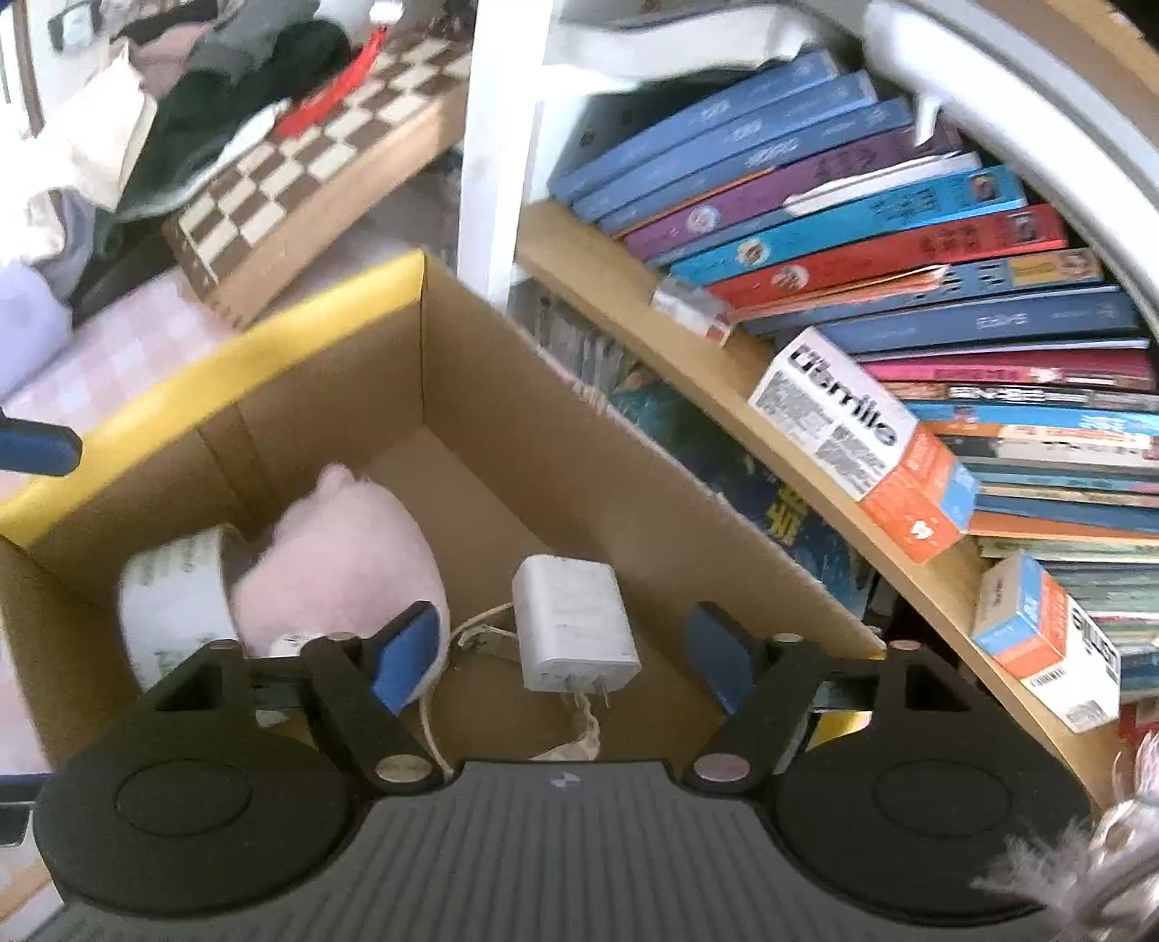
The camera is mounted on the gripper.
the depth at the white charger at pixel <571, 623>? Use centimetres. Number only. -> 20.5
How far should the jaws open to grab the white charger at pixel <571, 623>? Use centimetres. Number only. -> 4.5
